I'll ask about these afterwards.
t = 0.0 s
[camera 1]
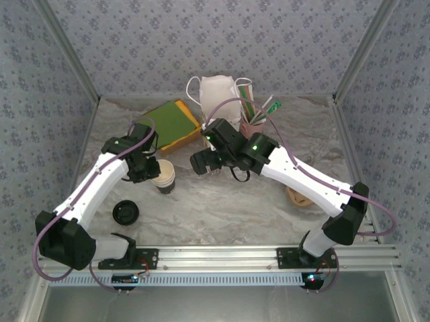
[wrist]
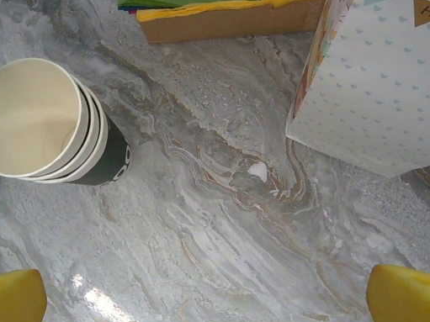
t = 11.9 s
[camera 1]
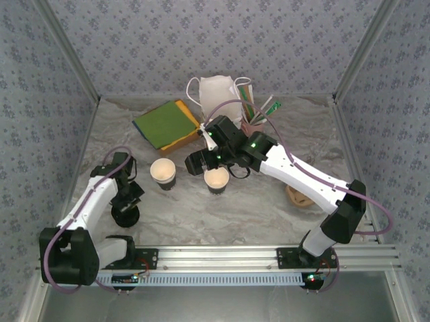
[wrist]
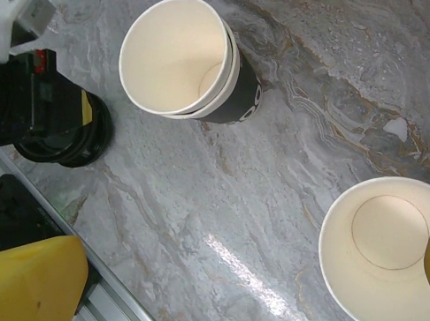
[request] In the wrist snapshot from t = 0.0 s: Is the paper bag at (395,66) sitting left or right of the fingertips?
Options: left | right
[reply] right
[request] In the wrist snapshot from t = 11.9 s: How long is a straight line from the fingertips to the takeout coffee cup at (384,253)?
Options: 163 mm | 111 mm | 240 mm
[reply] 240 mm
